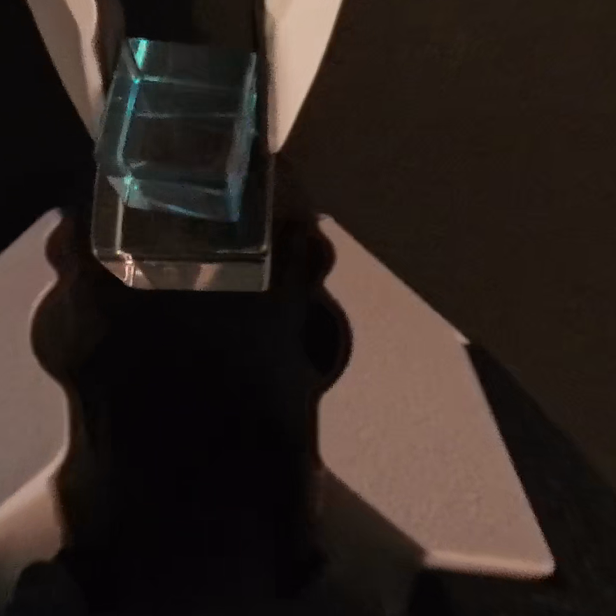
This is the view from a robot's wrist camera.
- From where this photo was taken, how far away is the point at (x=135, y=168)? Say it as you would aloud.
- ninety-three millimetres
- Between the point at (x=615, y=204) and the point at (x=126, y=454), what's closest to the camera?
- the point at (x=126, y=454)
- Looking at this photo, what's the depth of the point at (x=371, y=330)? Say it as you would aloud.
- one hundred millimetres
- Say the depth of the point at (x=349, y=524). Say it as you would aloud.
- seventy-four millimetres
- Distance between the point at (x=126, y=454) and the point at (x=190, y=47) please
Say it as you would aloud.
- one hundred millimetres
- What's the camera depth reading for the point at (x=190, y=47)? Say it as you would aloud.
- ninety-eight millimetres
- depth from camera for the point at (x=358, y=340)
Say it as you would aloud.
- ninety-seven millimetres
